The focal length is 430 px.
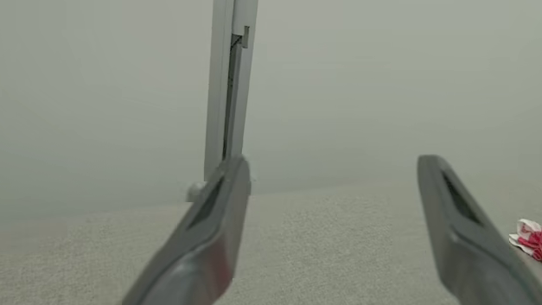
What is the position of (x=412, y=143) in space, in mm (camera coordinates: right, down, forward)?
(294, -15, 862)

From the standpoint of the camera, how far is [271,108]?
0.73 meters

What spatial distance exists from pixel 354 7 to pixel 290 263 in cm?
48.3

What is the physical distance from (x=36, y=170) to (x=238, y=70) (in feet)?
0.99

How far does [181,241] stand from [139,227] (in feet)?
1.07

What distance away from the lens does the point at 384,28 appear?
0.72 m

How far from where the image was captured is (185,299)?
0.07m

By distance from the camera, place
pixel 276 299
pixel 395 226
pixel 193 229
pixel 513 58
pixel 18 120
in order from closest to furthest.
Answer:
pixel 193 229, pixel 276 299, pixel 395 226, pixel 18 120, pixel 513 58

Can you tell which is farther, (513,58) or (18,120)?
(513,58)

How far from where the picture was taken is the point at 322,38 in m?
0.69

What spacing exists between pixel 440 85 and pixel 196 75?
1.559 feet

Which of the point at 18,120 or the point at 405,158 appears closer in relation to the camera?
the point at 18,120

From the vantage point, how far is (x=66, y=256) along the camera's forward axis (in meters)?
0.35

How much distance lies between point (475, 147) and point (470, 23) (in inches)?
11.78

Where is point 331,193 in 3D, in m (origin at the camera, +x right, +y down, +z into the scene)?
(0.069, 0.047, 0.487)

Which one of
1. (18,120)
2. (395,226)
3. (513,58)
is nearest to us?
(395,226)

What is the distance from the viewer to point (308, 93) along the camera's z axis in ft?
2.42

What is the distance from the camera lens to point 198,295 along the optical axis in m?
0.08

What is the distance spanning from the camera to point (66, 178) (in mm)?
644

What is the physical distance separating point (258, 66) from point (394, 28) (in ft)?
0.83

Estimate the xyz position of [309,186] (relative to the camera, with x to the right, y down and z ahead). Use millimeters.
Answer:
(75, 66, 834)

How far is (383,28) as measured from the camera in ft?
2.36
